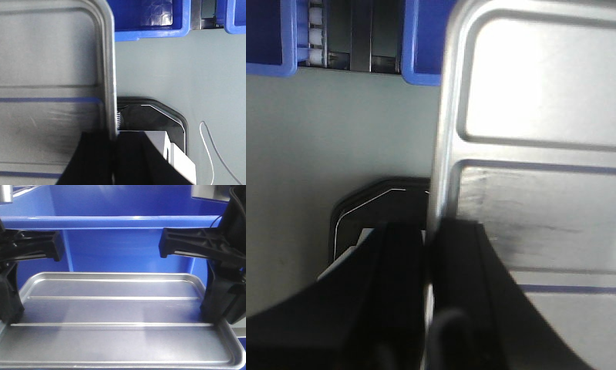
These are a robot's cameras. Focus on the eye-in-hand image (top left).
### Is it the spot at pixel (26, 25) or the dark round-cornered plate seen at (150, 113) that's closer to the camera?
the spot at pixel (26, 25)

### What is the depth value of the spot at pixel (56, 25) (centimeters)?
11.1 cm

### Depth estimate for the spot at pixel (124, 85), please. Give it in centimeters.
108.6 cm

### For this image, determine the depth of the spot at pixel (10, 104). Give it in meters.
0.124 m

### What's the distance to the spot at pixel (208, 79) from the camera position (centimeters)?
96.3 cm

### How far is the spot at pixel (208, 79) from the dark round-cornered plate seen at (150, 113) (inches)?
10.4 in

